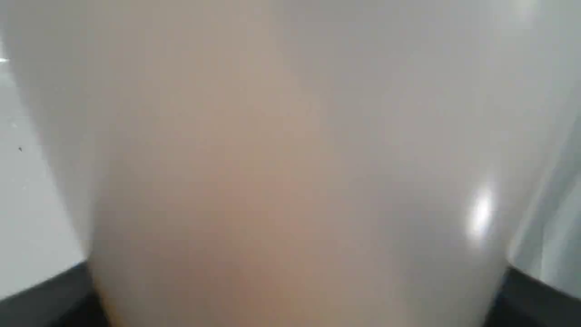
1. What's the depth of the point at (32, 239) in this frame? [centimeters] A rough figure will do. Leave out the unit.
24
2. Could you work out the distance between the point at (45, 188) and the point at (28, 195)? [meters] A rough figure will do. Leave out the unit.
0.01
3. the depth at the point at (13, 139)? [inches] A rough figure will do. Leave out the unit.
9
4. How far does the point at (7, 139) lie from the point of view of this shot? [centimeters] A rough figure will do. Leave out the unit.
23
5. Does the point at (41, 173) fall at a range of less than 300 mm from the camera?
yes
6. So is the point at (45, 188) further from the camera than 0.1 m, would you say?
yes
